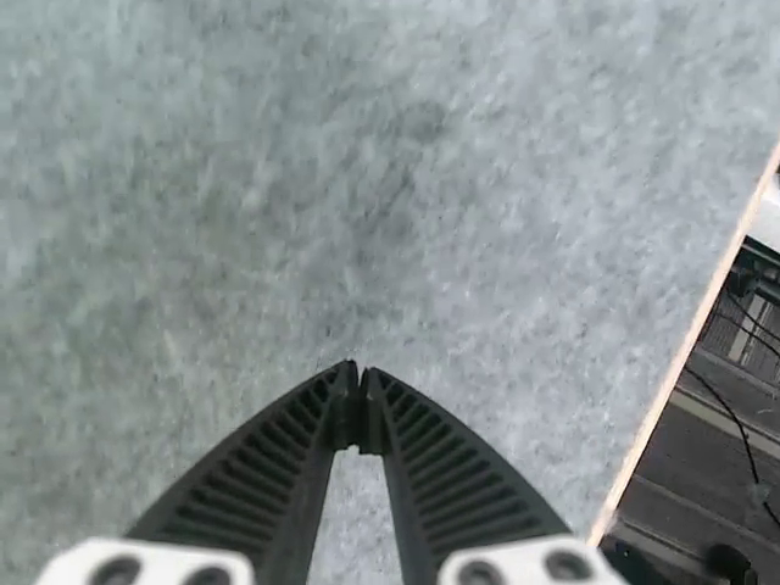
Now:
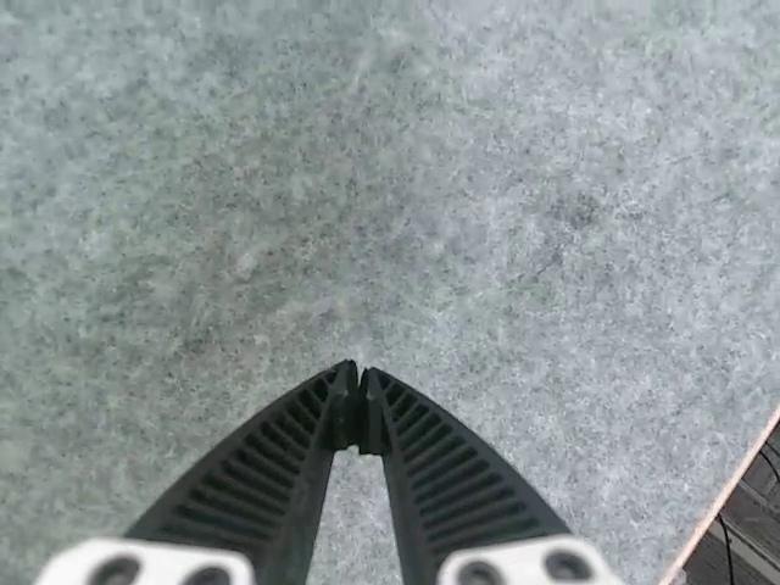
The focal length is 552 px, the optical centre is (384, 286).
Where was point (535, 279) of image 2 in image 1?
[387, 213]
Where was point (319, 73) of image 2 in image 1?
[71, 16]
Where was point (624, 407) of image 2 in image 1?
[518, 339]
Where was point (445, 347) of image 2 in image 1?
[293, 313]
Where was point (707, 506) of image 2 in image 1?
[634, 432]
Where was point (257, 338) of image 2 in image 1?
[62, 346]
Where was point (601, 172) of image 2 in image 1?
[443, 71]
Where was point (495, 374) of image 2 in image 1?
[359, 332]
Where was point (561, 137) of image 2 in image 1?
[386, 37]
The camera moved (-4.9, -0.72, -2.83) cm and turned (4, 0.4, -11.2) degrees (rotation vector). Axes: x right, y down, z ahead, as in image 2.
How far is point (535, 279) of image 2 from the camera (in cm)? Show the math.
Match in image 1: (387, 213)
Lens distortion: small
Corrected for the turn = (387, 213) rotated by (-4, -0.4, 11.2) degrees = (393, 253)
Shift in x = 393 − 535 = -142 px
Pixels from centre = 393 − 384 = 9 px
Depth = (focal length × move right − pixels from centre × move ahead) ÷ shift = (552 × (-4.9) − 9 × (-2.83)) ÷ (-142) = (-2704.8 − (-25.47)) ÷ (-142) = -2679.33 ÷ (-142) = 18.9 cm
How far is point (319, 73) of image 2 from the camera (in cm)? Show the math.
Match in image 1: (71, 16)
Lens distortion: small
Corrected for the turn = (71, 16) rotated by (-4, -0.4, 11.2) degrees = (130, 8)
Shift in x = 130 − 319 = -189 px
Pixels from centre = 130 − 384 = -254 px
Depth = (focal length × move right − pixels from centre × move ahead) ÷ shift = (552 × (-4.9) − (-254) × (-2.83)) ÷ (-189) = (-2704.8 − 718.82) ÷ (-189) = -3423.62 ÷ (-189) = 18.1 cm
